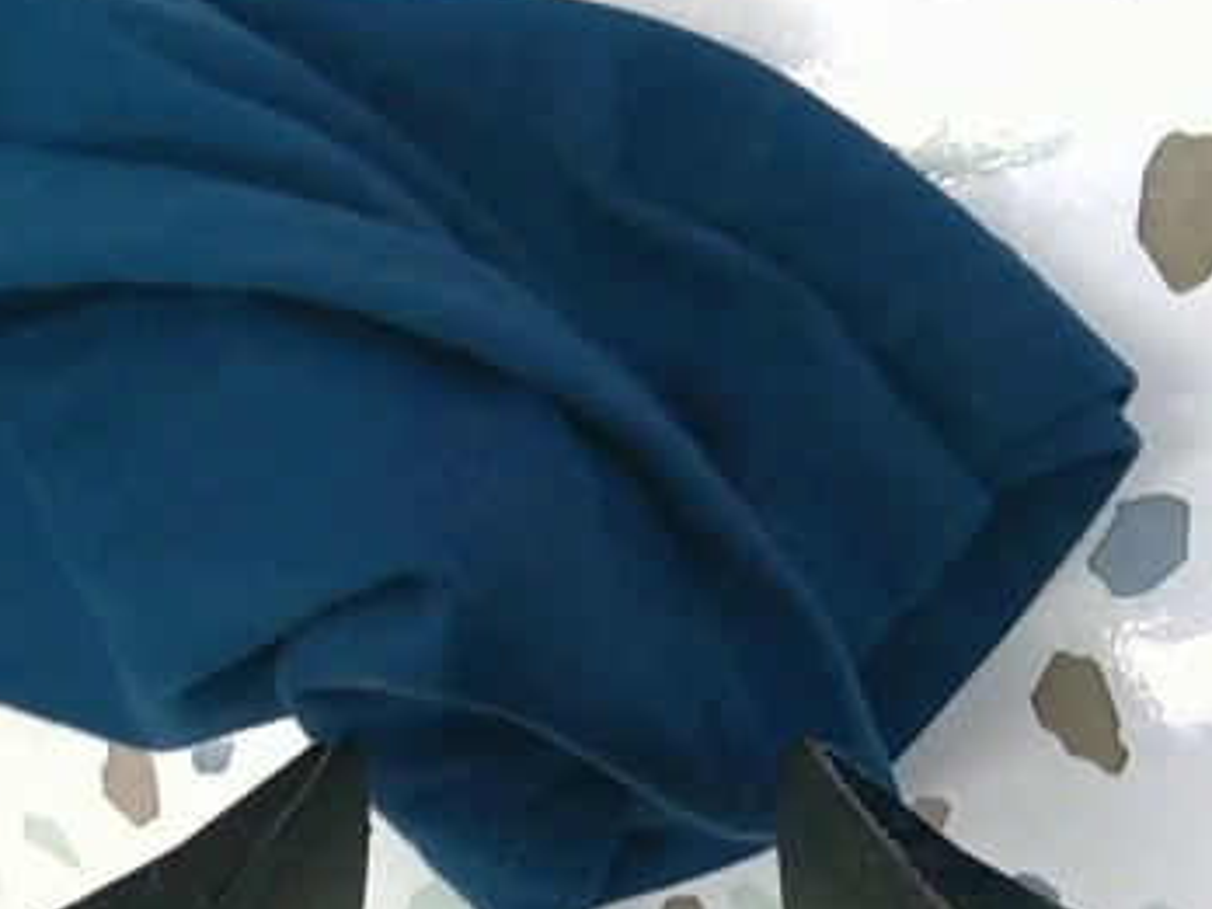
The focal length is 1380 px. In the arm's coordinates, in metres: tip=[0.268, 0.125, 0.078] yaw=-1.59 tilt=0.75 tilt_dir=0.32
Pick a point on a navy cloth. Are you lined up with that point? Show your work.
Navy cloth: at (457, 377)
Where the gripper would land, going straight down: (641, 709)
Gap right in the picture ≈ -0.028 m
Gap up in the picture ≈ 0.041 m
Picture right, in the arm's axes = (cos(yaw), sin(yaw)) = (cos(-1.59), sin(-1.59)) = (-0.019, -1.000)
Picture up, in the arm's axes = (-sin(yaw), cos(yaw)) = (1.000, -0.019)
Move = gap right × picture right + gap up × picture up = -0.028 × (-0.019, -1.000) + 0.041 × (1.000, -0.019) = (0.042, 0.027) m
New position = tip + move = (0.268, 0.125) + (0.042, 0.027) = (0.310, 0.152) m
Length of the move = √(0.042² + 0.027²) = 0.050 m
Lined up (within 0.02 m)? 0.050 ≥ 0.02, so no
